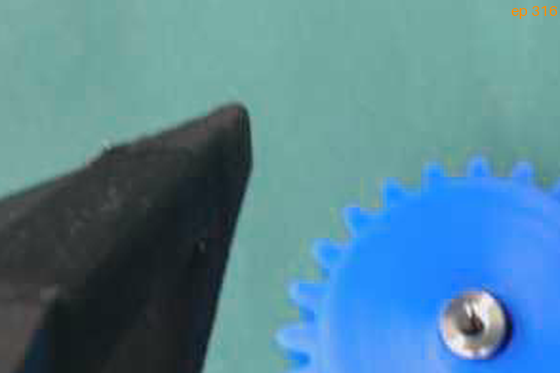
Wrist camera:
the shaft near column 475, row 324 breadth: 1.2 cm
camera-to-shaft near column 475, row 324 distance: 22.3 cm
